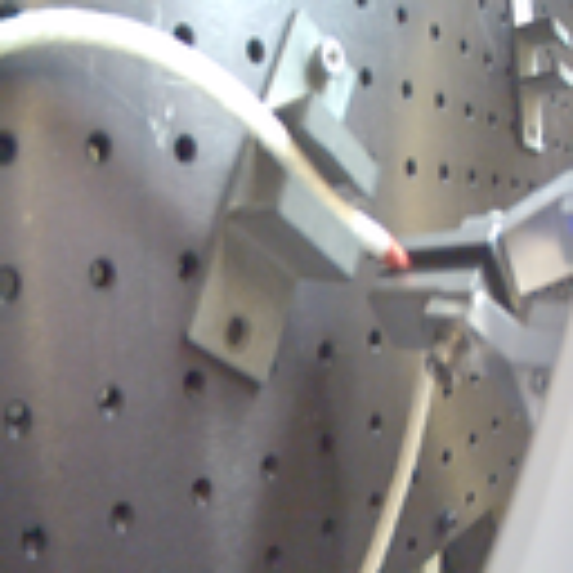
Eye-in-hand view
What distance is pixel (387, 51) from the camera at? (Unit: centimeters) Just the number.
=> 18.1
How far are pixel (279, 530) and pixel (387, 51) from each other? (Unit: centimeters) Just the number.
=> 14.5
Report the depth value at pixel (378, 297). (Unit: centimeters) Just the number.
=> 13.5
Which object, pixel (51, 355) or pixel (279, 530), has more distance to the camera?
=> pixel (279, 530)
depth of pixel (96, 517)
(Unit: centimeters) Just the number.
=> 11.5
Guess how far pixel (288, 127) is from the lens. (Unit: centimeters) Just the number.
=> 12.6
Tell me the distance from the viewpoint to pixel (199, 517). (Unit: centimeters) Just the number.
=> 13.4
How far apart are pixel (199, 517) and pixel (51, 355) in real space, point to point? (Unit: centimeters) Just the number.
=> 5.7
